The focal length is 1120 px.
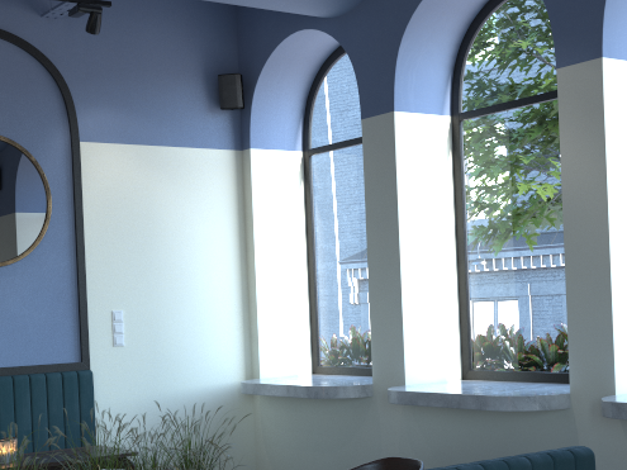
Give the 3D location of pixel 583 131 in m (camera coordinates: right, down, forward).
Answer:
(1.37, -0.52, 5.77)

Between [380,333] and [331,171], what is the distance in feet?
5.49

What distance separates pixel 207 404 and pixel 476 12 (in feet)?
10.7

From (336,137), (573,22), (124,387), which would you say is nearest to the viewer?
(573,22)

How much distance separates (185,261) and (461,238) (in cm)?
203

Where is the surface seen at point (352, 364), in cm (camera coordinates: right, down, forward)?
(28, 93, 807)

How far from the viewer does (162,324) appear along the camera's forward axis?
308 inches

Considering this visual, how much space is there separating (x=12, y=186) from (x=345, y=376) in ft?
8.61

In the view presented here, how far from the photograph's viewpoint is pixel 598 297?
5.67 metres

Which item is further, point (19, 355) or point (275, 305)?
point (275, 305)

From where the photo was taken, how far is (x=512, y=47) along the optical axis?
685 centimetres

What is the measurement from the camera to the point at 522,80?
6.78 m

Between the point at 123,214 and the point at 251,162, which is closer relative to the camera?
the point at 123,214

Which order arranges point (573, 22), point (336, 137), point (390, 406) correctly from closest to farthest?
point (573, 22)
point (390, 406)
point (336, 137)

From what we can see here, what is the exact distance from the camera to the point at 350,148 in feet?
26.6

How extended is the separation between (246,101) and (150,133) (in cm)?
80

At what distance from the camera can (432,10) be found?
270 inches

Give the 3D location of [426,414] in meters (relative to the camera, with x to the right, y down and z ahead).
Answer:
(0.68, 1.08, 6.69)

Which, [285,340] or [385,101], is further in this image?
[285,340]

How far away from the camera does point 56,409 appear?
7222mm

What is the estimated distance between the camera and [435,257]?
707 cm

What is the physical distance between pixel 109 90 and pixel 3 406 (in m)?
2.26

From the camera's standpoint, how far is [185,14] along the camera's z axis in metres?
8.14
